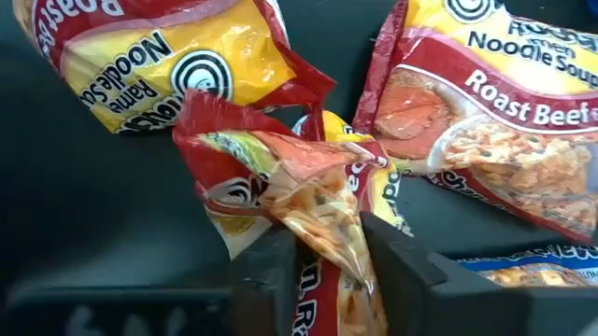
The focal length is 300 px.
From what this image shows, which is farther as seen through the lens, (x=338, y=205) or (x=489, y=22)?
(x=489, y=22)

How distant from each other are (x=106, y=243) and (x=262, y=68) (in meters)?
0.128

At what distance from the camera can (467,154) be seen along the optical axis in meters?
0.137

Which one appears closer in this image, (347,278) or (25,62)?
(347,278)

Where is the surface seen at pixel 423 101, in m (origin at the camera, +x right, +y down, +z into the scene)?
(0.057, -0.032, 0.140)

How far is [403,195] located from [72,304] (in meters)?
0.165

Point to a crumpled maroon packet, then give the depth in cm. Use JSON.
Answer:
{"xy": [299, 188], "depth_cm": 8.3}

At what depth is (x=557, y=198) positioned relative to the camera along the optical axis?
0.495ft

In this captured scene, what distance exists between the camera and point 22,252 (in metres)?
0.153

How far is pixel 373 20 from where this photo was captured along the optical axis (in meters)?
0.178

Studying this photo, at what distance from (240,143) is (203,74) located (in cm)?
3.4

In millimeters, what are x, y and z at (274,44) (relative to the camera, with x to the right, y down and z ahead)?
(-9, -42, 100)

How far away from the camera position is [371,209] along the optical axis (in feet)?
0.347

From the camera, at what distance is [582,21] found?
194mm

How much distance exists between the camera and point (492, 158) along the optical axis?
138 mm

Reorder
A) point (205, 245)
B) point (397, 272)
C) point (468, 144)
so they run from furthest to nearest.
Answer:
point (205, 245) > point (468, 144) > point (397, 272)

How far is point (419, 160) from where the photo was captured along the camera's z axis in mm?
142

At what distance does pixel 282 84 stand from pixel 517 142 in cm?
11.3
